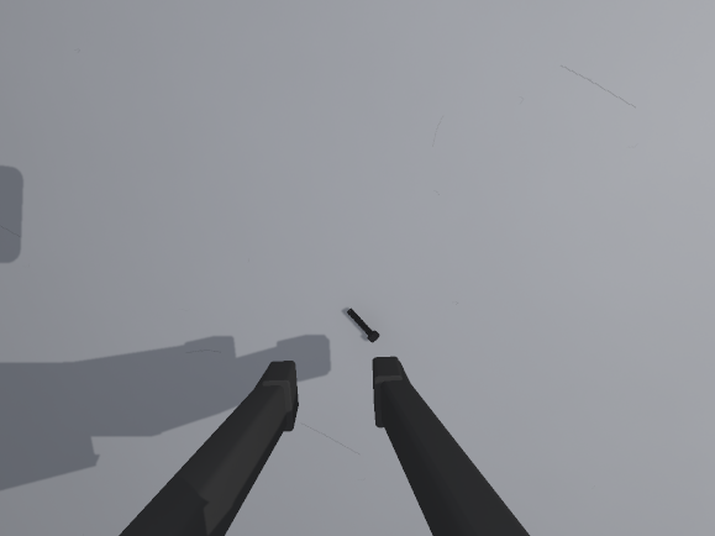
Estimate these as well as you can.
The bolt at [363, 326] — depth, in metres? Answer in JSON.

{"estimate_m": 0.193}

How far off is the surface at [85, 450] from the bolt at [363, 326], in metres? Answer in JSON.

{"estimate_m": 0.161}

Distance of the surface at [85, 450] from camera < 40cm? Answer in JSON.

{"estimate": true}

